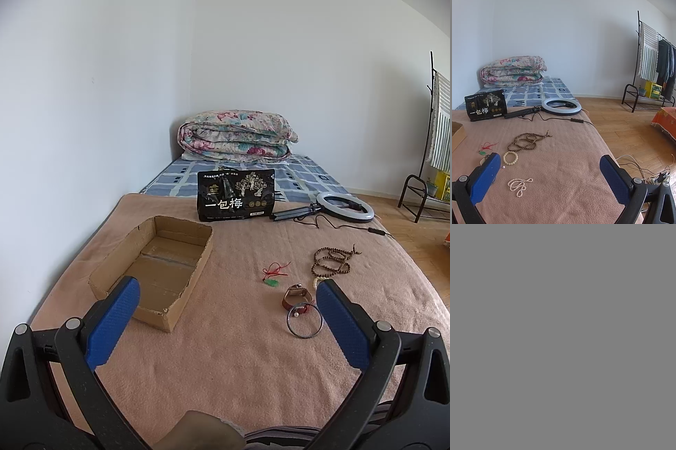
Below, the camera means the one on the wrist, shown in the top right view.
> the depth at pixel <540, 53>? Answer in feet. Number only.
5.1
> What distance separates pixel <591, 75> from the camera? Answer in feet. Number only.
6.1
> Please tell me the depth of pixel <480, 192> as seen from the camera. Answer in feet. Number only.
0.2
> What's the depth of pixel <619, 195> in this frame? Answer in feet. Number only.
0.2
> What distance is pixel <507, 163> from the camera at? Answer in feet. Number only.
1.1
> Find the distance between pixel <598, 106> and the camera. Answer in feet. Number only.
5.7
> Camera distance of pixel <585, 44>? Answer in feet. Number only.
5.3
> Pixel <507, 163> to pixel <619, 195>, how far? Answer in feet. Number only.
1.2
